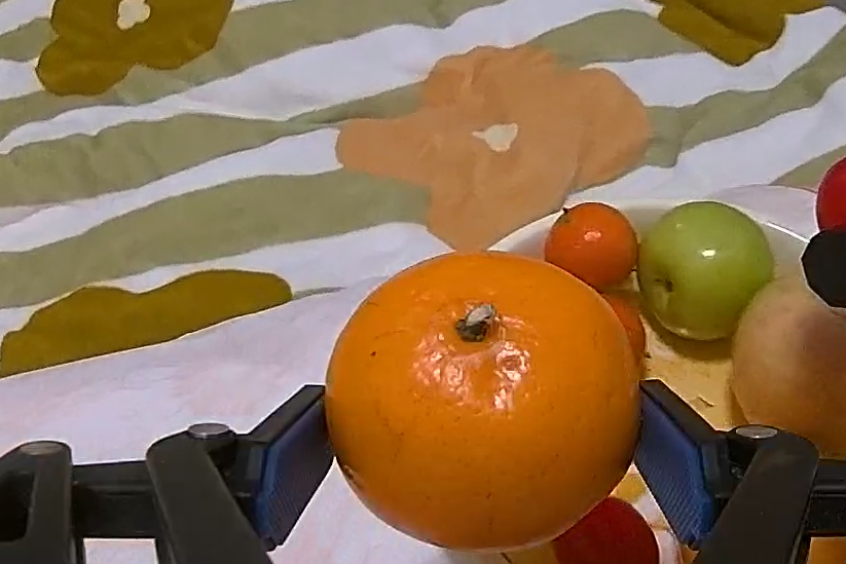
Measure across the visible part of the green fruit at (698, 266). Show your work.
Physical span ≈ 5.4 cm
Opposite edges: (657, 324), (740, 211)
Apparent span = √((740 - 657)² + (324 - 211)²) = 140 px
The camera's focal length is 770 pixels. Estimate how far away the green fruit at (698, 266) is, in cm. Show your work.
Distance from the camera = focal length · physical span / apparent span = 770 · 5.4 / 140 = 29.7 cm
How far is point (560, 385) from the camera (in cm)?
12.4
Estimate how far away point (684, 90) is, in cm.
71.4
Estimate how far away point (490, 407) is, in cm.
12.1
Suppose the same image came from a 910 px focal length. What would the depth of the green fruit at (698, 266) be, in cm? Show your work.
Distance from the camera = focal length · physical span / apparent span = 910 · 5.4 / 140 = 35.1 cm
